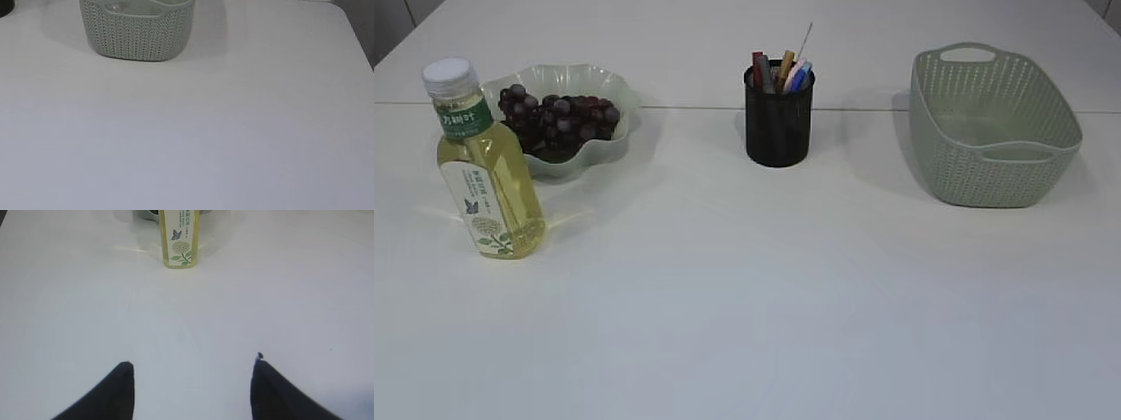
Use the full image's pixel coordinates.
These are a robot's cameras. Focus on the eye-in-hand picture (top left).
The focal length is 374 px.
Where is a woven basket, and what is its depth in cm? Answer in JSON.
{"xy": [136, 4], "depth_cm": 44.8}
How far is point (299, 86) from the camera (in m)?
0.502
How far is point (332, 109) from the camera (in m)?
0.476
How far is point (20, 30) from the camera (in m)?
0.559
